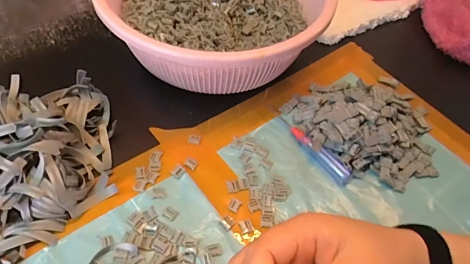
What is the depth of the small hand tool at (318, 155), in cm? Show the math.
Edge pixels: (276, 112), (346, 184)
True span across the view ≈ 11.1 cm
Span in pixels = √((346 − 276)² + (184 − 112)²) = 100 px
Focal length ≈ 360 px
Distance from the camera = focal length × true span / span in pixels = 360 × 11.1 / 100 = 40.0 cm
